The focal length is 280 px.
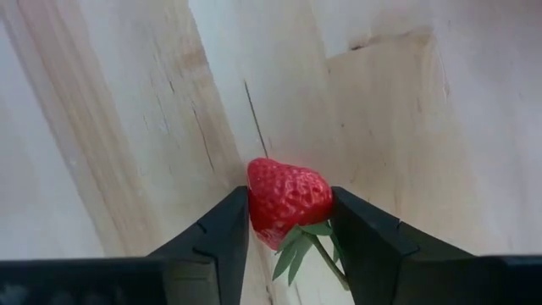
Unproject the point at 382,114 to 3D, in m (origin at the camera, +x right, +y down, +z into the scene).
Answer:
(0.047, -0.015, 0.113)

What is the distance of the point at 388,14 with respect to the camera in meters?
0.109

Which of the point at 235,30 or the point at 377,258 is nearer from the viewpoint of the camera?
the point at 377,258

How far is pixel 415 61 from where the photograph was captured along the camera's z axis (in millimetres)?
110

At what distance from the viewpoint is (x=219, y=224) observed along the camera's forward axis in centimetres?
7.2

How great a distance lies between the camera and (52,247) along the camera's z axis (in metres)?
0.125

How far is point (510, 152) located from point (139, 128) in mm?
156

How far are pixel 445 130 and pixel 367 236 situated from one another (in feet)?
0.223

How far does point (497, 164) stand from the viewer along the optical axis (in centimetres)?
11.3

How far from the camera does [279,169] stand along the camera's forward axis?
9.9 cm

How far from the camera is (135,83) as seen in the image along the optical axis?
11.5 cm

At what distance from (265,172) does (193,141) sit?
3.8 centimetres

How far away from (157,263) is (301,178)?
6.6 cm

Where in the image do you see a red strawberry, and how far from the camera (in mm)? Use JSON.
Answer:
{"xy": [288, 199], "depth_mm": 89}

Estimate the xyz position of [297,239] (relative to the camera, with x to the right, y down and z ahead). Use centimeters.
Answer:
(0.9, 2.9, 9.0)

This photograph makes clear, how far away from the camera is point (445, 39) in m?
0.109

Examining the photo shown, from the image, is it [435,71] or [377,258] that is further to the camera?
[435,71]
